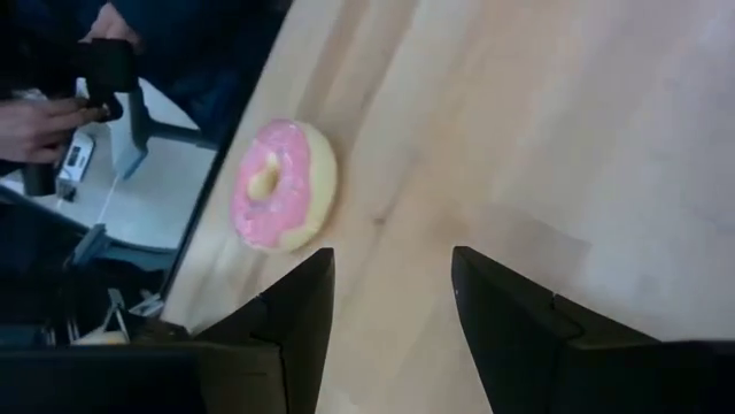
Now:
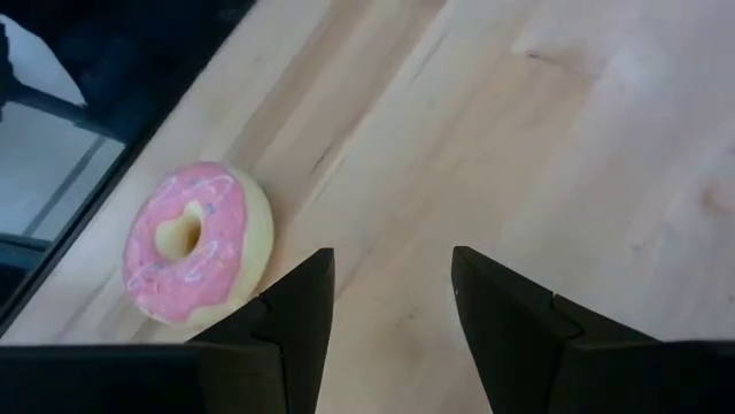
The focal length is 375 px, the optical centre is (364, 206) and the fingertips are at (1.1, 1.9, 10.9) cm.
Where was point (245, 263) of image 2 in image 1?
[314, 189]
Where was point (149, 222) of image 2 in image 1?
[242, 177]
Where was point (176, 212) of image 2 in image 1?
[259, 164]
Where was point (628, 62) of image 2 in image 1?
out of view
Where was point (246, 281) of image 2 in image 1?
[317, 205]
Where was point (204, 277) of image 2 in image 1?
[286, 206]
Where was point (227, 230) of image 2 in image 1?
[297, 166]
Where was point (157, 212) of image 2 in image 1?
[247, 168]
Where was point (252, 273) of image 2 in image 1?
[321, 197]
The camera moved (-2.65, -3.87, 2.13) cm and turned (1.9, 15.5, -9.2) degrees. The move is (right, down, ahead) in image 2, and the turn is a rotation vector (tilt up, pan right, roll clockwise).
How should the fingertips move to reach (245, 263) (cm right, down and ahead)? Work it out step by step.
Same point in image 1: (314, 189)
Lens distortion: small
Without the rotation = (314, 189) rotated by (-1.9, -15.5, 9.2) degrees = (207, 184)
Disparity in y = 184 - 263 = -79 px
Pixels from centre = 184 - 206 = -22 px
Depth = (focal length · move down - pixels from centre · move ahead) / disparity = (375 · (-3.87) - (-22) · 2.13) / (-79) = (-1451.25 - (-46.86)) / (-79) = -1404.39 / (-79) = 17.8 cm
Right of the camera = (x - centre x) · depth / focal length = (245 - 364) · 17.8 / 375 = -5.6 cm
Down from the camera = (y - centre y) · depth / focal length = (263 - 206) · 17.8 / 375 = 2.7 cm
Offset = (right, down, depth) - fingertips = (-5.6, 2.7, 17.8) - (1.1, 1.9, 10.9) = (-6.7, 0.8, 6.9) cm
Is that point where the fingertips would close? no
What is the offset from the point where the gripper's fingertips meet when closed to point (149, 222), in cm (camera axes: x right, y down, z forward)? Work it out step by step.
Same point in image 1: (242, 177)
Lens distortion: small
Without the rotation = (242, 177) rotated by (-1.9, -15.5, 9.2) degrees = (123, 156)
Disparity in y = 156 - 222 = -66 px
Pixels from centre = 156 - 206 = -50 px
Depth = (focal length · move down - pixels from centre · move ahead) / disparity = (375 · (-3.87) - (-50) · 2.13) / (-66) = (-1451.25 - (-106.5)) / (-66) = -1344.75 / (-66) = 20.4 cm
Right of the camera = (x - centre x) · depth / focal length = (149 - 364) · 20.4 / 375 = -11.7 cm
Down from the camera = (y - centre y) · depth / focal length = (222 - 206) · 20.4 / 375 = 0.9 cm
Offset = (right, down, depth) - fingertips = (-11.7, 0.9, 20.4) - (1.1, 1.9, 10.9) = (-12.8, -1.0, 9.5) cm
Is that point where the fingertips would close? no
